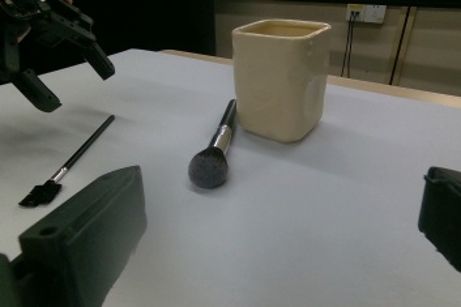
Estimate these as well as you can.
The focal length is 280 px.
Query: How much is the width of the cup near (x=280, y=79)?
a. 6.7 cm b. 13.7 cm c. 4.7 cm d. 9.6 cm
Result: d
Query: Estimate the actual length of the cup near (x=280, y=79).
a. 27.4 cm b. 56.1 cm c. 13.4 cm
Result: c
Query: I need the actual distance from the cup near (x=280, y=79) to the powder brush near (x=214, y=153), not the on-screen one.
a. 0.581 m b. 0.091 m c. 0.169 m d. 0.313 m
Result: b
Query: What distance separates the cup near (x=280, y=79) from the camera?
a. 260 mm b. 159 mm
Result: a
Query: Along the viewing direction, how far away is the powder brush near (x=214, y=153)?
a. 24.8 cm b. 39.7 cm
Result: a
